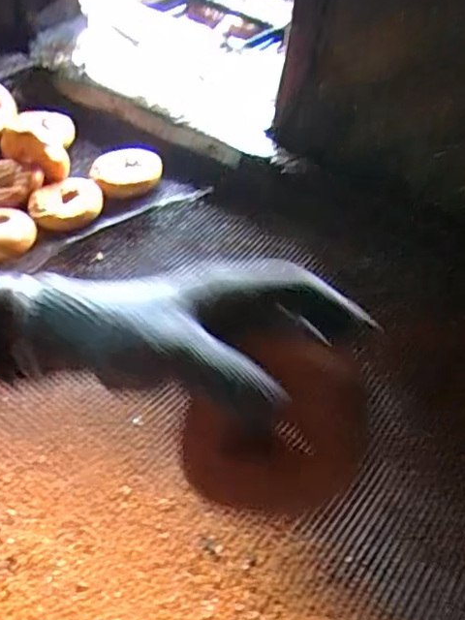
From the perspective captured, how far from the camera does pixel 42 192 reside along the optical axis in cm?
86.2

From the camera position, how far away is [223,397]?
298mm

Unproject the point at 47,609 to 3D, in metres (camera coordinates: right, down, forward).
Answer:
(-0.176, 0.287, 0.560)

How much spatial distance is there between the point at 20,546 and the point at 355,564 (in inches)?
14.68

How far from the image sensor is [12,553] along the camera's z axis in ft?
1.95

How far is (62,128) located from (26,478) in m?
0.60

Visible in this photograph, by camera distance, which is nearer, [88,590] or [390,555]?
[88,590]

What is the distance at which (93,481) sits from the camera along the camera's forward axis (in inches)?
27.64

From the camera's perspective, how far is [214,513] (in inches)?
27.84

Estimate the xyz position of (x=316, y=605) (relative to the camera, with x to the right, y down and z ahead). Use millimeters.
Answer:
(92, 325, 662)

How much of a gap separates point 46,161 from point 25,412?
371mm

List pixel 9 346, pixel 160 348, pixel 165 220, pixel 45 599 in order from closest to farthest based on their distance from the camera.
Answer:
pixel 160 348 < pixel 9 346 < pixel 45 599 < pixel 165 220

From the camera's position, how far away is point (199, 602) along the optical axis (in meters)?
0.62

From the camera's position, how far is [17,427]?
0.73 metres

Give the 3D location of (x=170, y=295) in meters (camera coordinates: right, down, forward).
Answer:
(-0.033, -0.007, 0.321)

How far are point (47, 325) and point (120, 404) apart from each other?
472 millimetres

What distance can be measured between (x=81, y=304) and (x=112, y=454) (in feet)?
1.53

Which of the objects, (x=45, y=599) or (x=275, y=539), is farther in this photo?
(x=275, y=539)

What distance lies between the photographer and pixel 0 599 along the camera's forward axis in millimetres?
551

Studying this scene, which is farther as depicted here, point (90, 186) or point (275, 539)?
point (90, 186)

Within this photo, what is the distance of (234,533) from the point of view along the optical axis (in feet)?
2.29

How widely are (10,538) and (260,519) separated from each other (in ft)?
0.93

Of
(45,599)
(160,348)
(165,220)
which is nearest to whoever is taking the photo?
(160,348)
